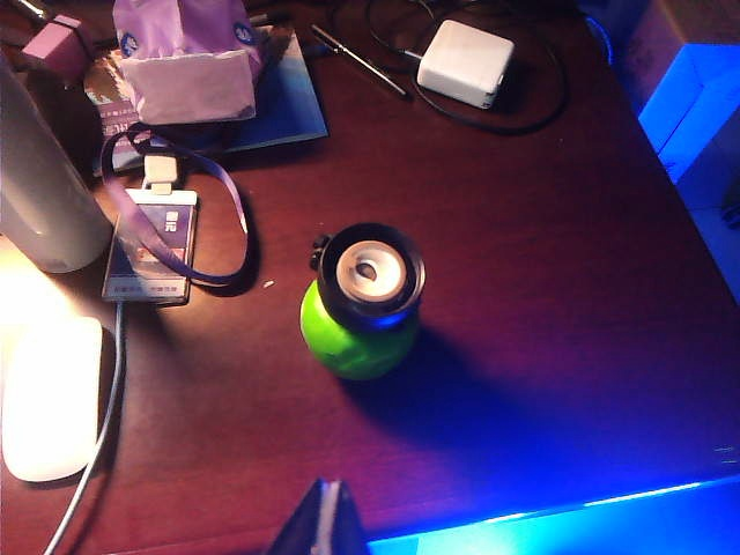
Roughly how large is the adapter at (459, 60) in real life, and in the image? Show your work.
Real size ≈ 7.8 cm
Endpoints: (428, 49), (502, 76)
Apparent size = √((502 − 428)² + (76 − 49)²) = 79 px
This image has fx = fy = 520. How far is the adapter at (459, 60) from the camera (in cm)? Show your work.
Distance = focal length × real size / apparent size = 520 × 7.8 / 79 = 51.3 cm
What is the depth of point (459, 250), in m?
0.448
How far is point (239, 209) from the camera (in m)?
0.443
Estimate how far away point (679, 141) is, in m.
0.676
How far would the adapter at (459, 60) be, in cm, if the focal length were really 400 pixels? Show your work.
Distance = focal length × real size / apparent size = 400 × 7.8 / 79 = 39.5 cm
